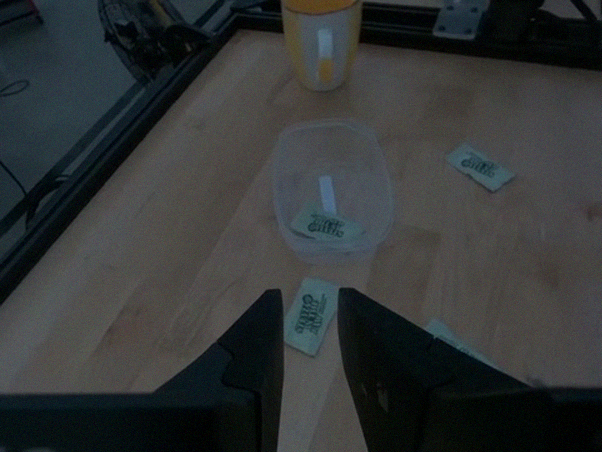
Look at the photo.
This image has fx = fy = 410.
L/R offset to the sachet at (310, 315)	0.022 meters right
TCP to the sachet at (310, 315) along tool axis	0.184 meters
